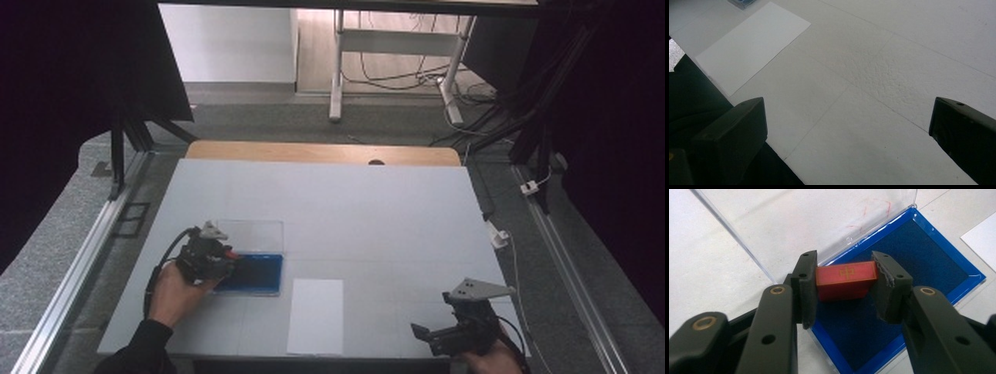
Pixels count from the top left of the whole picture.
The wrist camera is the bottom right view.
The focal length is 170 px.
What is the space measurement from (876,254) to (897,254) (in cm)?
3.9

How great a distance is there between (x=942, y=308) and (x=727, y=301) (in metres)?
0.15

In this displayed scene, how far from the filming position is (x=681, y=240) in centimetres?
15.3

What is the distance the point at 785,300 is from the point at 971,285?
0.14 metres

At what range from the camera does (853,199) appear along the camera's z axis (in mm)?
168

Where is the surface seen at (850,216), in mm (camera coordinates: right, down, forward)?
(18, -63, 162)

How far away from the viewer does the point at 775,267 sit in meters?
0.15

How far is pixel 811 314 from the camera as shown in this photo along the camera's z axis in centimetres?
8.8

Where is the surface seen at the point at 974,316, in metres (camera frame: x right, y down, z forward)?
(0.117, 0.029, 0.135)

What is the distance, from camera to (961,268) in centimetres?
13.2

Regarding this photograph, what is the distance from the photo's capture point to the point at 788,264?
0.15 meters

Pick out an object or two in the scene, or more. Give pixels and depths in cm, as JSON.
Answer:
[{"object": "red stamp block", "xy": [846, 280], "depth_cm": 9.7}]

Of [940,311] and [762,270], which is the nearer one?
[940,311]

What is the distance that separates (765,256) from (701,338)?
0.348ft

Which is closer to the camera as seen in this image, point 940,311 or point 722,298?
point 940,311

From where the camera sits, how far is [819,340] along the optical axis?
116 mm

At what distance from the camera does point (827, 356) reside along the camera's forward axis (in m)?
0.12

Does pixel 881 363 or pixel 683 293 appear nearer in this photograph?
pixel 881 363
